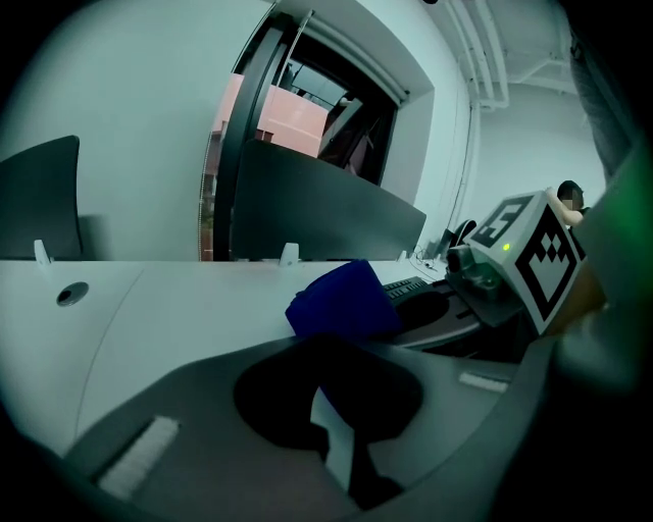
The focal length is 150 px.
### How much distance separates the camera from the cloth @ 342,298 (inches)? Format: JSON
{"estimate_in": 4.9}

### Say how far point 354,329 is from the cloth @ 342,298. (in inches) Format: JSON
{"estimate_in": 1.1}

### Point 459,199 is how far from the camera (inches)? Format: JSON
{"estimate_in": 47.2}

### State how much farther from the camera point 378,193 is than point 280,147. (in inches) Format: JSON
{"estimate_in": 7.2}

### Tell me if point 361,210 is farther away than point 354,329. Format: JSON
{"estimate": true}

